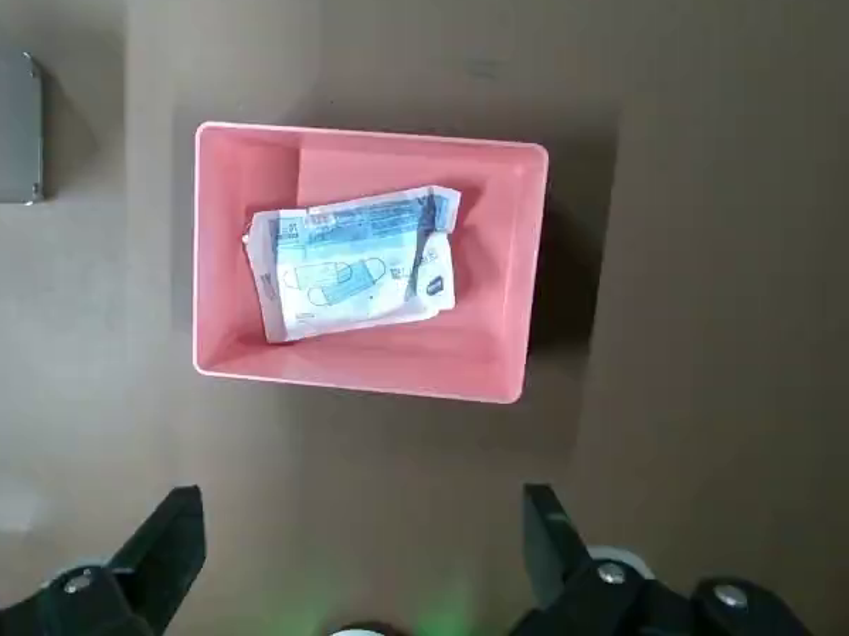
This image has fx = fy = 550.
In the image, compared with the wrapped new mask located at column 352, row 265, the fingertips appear lower.
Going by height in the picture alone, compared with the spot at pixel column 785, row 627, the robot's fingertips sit higher.
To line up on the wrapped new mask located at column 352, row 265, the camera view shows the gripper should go up.
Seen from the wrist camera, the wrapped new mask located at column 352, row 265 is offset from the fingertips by 4.1 cm left.
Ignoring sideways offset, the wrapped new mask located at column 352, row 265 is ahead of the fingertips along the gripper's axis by 43.6 cm.
